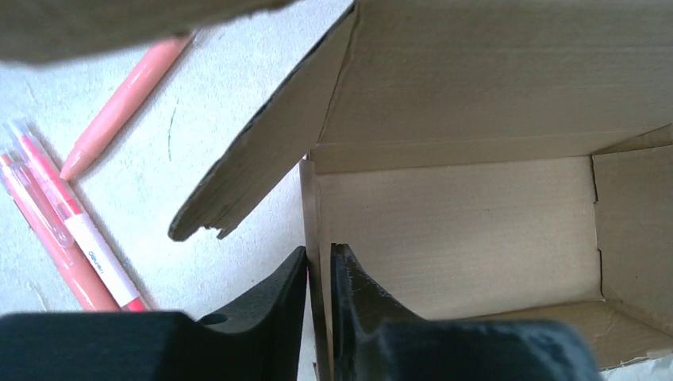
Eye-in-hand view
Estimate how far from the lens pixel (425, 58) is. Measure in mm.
Estimated at 83 millimeters.

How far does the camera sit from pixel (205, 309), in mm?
Close to 175 millimeters.

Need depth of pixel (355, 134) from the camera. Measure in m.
0.13 meters or so.

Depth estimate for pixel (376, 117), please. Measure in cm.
It's roughly 11 centimeters from the lens.

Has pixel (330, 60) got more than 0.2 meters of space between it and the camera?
no

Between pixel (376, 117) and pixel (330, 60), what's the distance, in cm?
Just about 4 centimeters.

